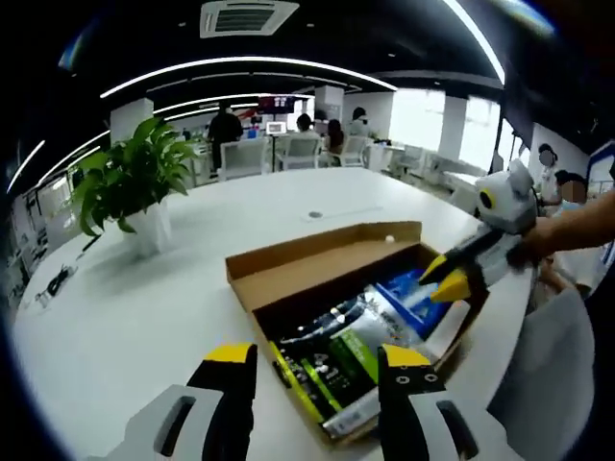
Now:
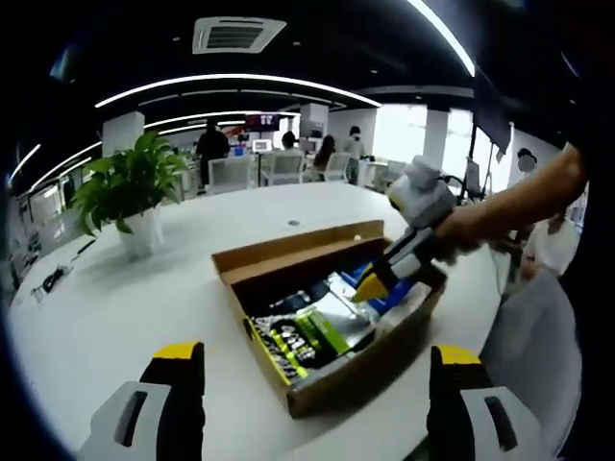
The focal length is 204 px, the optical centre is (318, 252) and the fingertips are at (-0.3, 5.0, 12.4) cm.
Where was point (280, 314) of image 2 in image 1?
[311, 339]
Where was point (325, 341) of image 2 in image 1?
[361, 370]
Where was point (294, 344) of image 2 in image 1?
[328, 374]
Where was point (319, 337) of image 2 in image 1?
[355, 366]
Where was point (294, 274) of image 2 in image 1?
[326, 291]
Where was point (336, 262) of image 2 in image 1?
[372, 272]
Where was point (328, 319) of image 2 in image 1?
[365, 343]
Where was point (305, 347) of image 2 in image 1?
[339, 377]
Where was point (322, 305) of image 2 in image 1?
[358, 327]
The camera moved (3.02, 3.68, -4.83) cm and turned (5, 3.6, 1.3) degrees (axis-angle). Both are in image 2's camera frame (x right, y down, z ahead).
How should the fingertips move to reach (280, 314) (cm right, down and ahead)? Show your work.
In image 1: (311, 339)
Lens distortion: small
Without the rotation = (311, 339) rotated by (-5, -3.6, -1.3) degrees = (300, 362)
Parallax in y = 362 - 314 = 48 px
Pixels from centre = 362 - 252 = 110 px
Depth = (focal length * move down - pixels from centre * move ahead) / parallax = (204 * 3.68 - 110 * (-4.83)) / 48 = (750.72 - (-531.3)) / 48 = 1282.02 / 48 = 26.7 cm
Right of the camera: about -5.2 cm
Down from the camera: about 8.5 cm
Offset = (right, down, depth) - fingertips = (-5.2, 8.5, 26.7) - (-0.3, 5.0, 12.4) = (-4.9, 3.5, 14.3) cm
Between the fingers? no
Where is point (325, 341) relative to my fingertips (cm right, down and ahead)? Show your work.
In image 1: (361, 370)
Lens distortion: too large to triangulate
Depth: about 23.3 cm
Right of the camera: about 0.9 cm
Down from the camera: about 10.9 cm
Offset = (right, down, depth) - fingertips = (0.9, 10.9, 23.3) - (-0.3, 5.0, 12.4) = (1.2, 5.9, 10.9) cm
Between the fingers? no
